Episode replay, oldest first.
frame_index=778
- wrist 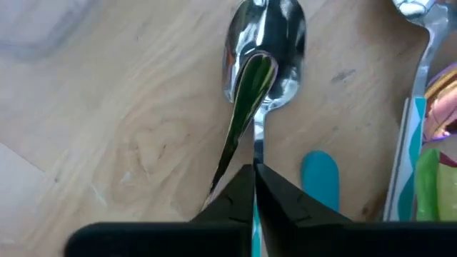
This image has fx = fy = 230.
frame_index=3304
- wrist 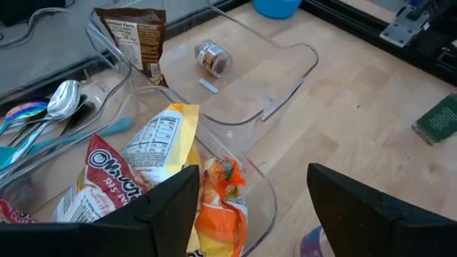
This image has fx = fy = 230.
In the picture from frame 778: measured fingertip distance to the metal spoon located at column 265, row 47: 55mm.
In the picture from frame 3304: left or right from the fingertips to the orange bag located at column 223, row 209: Left.
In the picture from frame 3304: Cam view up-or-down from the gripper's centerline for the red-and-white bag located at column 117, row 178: Down.
